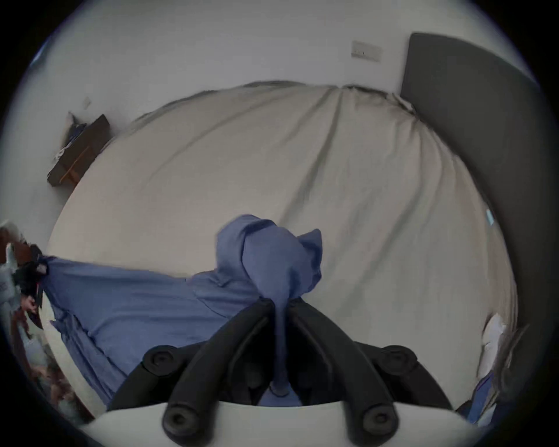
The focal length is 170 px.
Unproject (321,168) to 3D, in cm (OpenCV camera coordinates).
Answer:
(8.0, -10.4, 29.6)

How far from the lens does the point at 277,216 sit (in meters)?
0.246

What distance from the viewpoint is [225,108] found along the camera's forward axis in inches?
20.73

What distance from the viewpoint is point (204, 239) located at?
23.3 cm

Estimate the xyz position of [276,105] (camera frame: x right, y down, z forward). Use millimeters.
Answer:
(-12, -424, 495)

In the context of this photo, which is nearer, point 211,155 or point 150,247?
point 150,247

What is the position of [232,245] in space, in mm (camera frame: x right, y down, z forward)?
(-40, 19, 136)

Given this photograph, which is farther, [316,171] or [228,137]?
[228,137]

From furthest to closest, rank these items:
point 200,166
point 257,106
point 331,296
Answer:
point 257,106 → point 200,166 → point 331,296

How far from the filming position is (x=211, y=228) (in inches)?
9.54

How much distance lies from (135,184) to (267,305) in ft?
1.559

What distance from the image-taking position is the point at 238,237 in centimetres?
13.5

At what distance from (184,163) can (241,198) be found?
210mm

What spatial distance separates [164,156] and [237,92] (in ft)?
1.848

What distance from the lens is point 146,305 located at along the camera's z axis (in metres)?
0.170

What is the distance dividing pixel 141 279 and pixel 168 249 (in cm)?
6.9

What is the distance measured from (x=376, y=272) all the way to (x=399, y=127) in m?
0.538

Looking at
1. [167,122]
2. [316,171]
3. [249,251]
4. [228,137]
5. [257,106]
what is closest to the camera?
[249,251]

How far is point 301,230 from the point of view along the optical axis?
9.11 inches

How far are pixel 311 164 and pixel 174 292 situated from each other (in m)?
0.314

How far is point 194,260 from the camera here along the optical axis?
216 mm

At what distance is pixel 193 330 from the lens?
15.6 cm

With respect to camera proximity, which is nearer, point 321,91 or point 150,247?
point 150,247
